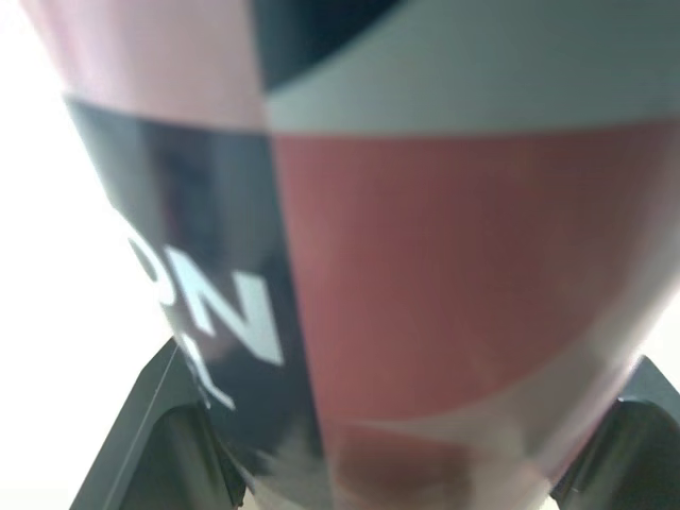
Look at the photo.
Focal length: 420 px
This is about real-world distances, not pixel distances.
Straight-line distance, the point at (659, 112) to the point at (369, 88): 27 millimetres.
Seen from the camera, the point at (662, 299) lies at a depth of 55 millimetres.
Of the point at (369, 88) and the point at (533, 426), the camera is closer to the point at (369, 88).
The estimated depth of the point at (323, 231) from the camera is 44 millimetres.
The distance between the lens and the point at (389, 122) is 39 millimetres.
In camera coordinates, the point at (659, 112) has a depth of 38 millimetres.
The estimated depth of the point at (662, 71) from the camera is 36 millimetres.
